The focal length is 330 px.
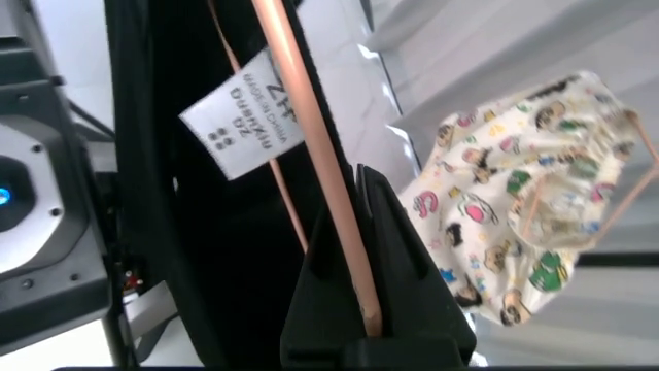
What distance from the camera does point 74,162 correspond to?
1.054ft

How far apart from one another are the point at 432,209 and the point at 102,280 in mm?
534

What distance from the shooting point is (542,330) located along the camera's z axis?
4.095 ft

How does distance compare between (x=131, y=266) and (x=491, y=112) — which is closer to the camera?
(x=491, y=112)

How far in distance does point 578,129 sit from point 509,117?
0.13m

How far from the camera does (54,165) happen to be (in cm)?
30.7

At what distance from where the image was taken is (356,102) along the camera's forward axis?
150.6cm

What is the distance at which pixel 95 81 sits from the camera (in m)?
1.06

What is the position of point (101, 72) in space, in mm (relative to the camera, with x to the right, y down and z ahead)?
(-736, -375, 1071)

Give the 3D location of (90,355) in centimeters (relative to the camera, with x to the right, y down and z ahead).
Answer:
(-21.1, 14.9, 29.2)

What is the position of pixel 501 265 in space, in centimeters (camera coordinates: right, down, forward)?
(23.4, 10.4, 44.3)

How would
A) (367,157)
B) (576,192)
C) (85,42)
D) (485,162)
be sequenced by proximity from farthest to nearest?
1. (367,157)
2. (85,42)
3. (485,162)
4. (576,192)

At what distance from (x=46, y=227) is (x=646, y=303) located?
1.38 metres

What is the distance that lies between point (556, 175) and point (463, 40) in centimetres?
103.4

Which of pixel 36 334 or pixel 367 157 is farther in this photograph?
pixel 367 157

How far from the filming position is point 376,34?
1519mm

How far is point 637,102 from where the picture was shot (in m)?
0.87

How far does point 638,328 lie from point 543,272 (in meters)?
0.95

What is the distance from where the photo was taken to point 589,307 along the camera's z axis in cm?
108.9

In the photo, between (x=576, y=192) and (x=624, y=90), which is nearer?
(x=576, y=192)

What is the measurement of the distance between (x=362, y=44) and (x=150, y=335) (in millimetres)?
1434

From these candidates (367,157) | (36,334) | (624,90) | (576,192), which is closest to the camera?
(36,334)

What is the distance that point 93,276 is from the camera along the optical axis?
0.31 metres
